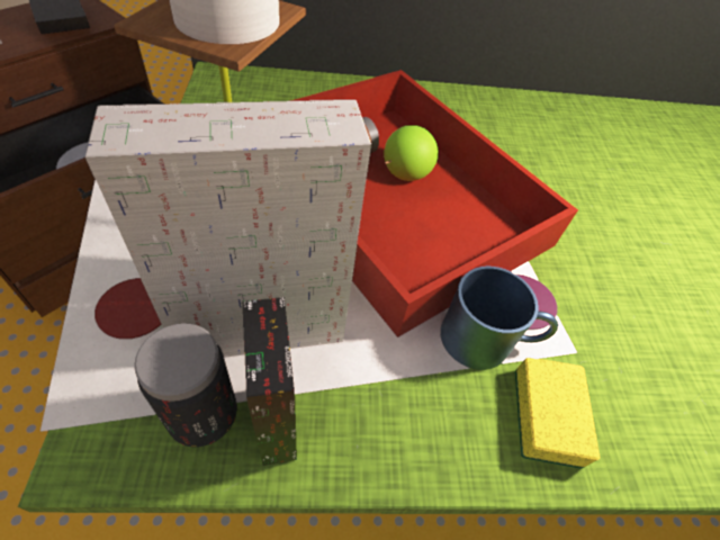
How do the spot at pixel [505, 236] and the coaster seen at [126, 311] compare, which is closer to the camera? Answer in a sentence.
The closer one is the coaster seen at [126, 311].

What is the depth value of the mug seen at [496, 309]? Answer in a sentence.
It's roughly 580 millimeters from the lens.

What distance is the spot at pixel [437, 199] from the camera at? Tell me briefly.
Estimated at 720 millimeters.

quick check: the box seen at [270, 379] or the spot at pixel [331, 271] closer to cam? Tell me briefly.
The box seen at [270, 379], it seems.

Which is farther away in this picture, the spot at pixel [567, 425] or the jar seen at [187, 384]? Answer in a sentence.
The spot at pixel [567, 425] is further away.

